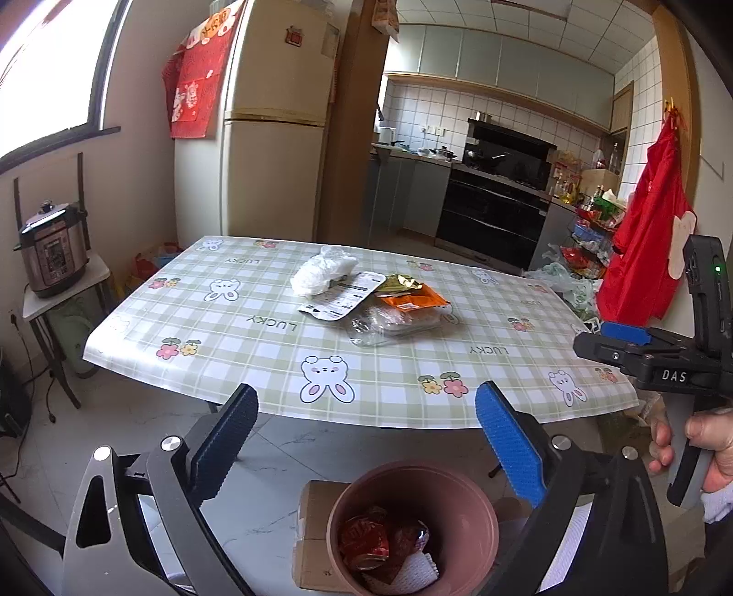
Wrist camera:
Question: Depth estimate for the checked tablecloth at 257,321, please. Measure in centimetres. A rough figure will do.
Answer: It's about 48 cm away.

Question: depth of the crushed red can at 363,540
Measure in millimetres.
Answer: About 348 mm.

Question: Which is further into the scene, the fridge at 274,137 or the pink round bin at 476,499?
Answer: The more distant is the fridge.

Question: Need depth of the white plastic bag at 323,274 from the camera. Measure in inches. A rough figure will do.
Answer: About 21 in from the camera.

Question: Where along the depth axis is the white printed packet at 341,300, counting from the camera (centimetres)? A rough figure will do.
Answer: Close to 53 cm.

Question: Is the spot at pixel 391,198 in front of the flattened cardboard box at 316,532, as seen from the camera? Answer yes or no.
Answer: No.

